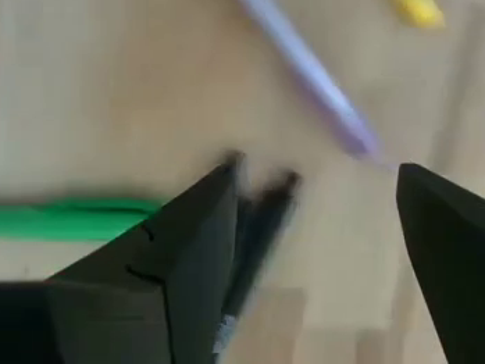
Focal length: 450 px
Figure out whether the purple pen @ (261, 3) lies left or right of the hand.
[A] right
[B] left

B

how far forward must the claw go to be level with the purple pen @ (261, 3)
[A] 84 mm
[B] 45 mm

A

